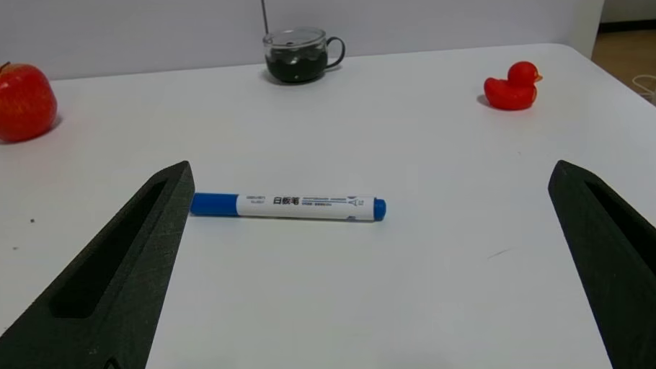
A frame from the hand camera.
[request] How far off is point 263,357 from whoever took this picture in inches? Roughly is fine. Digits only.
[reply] 10
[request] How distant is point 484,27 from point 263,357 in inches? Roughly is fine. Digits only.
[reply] 21
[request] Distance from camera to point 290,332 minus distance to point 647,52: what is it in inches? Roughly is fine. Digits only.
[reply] -91
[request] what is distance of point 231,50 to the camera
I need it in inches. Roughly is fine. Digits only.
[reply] 25
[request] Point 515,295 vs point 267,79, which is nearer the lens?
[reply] point 515,295
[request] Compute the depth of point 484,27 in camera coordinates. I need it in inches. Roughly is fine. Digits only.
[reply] 24
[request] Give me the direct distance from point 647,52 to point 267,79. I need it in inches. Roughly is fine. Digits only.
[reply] 109
